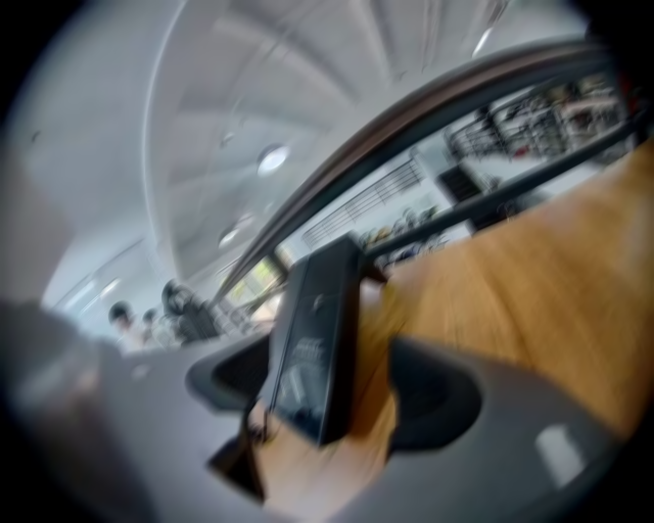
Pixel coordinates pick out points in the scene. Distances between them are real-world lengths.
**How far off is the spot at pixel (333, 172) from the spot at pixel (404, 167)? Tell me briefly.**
About 5.84 m, straight-line.

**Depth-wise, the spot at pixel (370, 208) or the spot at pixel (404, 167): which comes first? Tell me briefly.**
It's the spot at pixel (404, 167).

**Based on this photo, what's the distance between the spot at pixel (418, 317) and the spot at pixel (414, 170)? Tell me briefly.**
Around 6.01 m.

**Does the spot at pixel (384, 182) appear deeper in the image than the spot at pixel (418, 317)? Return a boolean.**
true

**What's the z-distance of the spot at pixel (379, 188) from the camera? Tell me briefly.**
The spot at pixel (379, 188) sits about 5.25 m away.

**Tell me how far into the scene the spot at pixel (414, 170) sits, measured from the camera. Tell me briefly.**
4.43 m or so.

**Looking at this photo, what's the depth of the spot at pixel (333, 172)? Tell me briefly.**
0.27 m from the camera.

